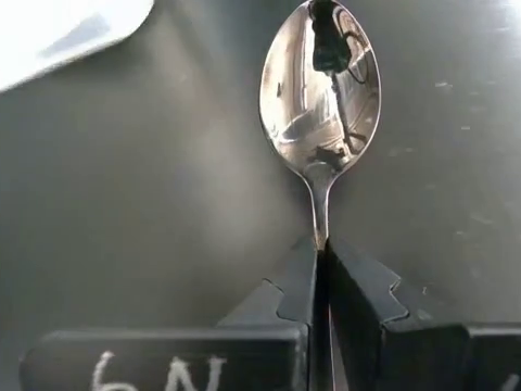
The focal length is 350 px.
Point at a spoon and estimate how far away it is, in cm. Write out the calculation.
Location: (321, 83)
Endpoints: (263, 125), (377, 125)
Apparent size = 377 - 263 = 114 px
Real size ~ 3.7 cm
Distance from the camera = focal length * real size / apparent size = 350 * 3.7 / 114 = 11.4 cm
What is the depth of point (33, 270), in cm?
14.3
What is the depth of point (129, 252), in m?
0.143
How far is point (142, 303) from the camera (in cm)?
13.9
